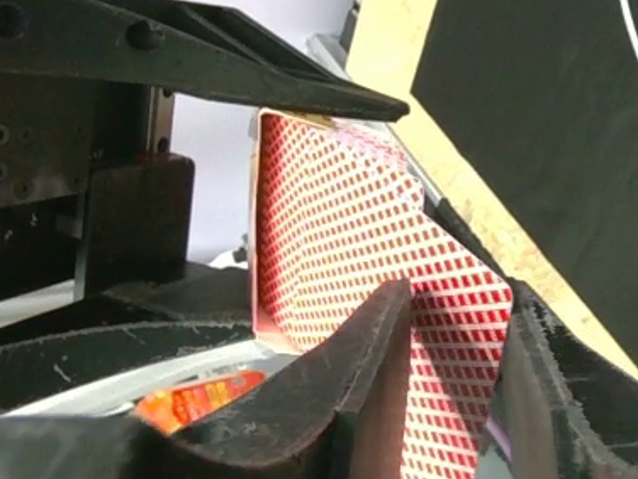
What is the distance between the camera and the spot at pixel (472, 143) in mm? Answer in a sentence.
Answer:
Its depth is about 519 mm.
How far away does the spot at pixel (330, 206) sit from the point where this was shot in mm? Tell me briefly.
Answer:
Maybe 185 mm.
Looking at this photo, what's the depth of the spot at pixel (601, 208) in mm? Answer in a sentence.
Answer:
It's roughly 410 mm from the lens.
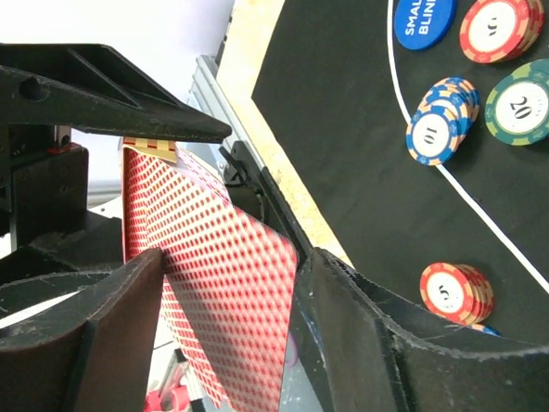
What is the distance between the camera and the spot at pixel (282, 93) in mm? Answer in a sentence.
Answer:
Its depth is about 458 mm.
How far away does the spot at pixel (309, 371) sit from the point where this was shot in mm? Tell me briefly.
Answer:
Maybe 450 mm.
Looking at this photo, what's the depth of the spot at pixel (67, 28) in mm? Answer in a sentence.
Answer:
It's roughly 528 mm from the lens.
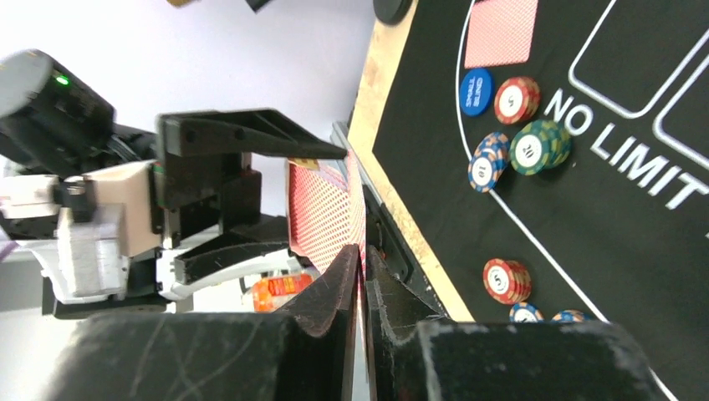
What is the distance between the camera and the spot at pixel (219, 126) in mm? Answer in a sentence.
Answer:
Its depth is about 227 mm.
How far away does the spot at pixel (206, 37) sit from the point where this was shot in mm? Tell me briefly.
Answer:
Maybe 585 mm.
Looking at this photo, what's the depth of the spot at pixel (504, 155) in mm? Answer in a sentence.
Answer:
It's roughly 340 mm from the lens.
